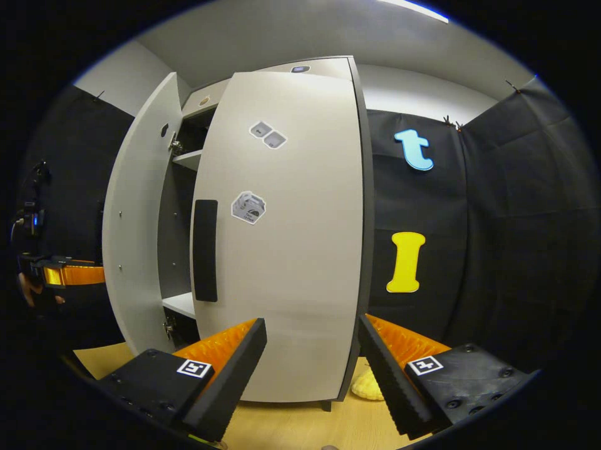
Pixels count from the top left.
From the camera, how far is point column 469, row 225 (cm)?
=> 72.1 centimetres
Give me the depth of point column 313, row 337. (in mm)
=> 265 millimetres
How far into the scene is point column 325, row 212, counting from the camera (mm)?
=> 278 millimetres
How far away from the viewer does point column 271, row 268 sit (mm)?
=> 282 millimetres
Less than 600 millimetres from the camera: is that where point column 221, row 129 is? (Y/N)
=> Y
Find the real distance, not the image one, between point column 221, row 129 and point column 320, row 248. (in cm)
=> 30.2 centimetres
